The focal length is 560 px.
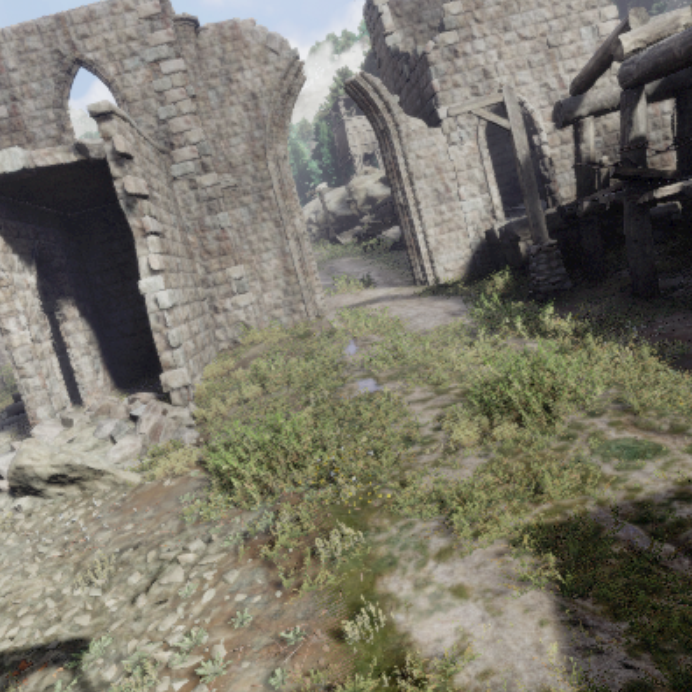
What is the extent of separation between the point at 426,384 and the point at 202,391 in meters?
5.37

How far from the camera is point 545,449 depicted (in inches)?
255

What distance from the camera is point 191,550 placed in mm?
6308

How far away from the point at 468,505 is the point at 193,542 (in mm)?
3091

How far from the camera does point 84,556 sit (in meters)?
6.78

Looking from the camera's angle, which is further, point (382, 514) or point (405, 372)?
point (405, 372)

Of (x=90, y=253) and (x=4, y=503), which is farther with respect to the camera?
(x=90, y=253)

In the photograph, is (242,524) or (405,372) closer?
(242,524)

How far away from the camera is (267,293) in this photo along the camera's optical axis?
17.2 metres

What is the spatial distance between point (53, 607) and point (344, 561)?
10.5 ft

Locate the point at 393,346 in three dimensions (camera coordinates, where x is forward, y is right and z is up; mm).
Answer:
(11290, 904, 22)

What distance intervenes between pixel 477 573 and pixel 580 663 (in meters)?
1.09

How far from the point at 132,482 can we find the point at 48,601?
2578 millimetres

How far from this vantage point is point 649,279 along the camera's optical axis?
11.3 meters

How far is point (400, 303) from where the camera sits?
16073mm

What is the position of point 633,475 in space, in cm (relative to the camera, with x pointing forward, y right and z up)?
(559, 270, -121)

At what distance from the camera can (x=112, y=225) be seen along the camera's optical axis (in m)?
16.1

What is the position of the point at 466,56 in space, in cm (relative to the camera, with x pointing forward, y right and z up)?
(1699, 363, 884)

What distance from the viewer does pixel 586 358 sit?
8590 mm

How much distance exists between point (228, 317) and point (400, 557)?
41.1ft

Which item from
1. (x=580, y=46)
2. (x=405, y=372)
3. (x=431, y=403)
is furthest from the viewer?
(x=580, y=46)

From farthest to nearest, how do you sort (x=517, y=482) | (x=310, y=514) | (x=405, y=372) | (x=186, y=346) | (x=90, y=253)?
(x=90, y=253), (x=186, y=346), (x=405, y=372), (x=310, y=514), (x=517, y=482)

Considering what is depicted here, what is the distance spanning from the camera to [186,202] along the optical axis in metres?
16.2
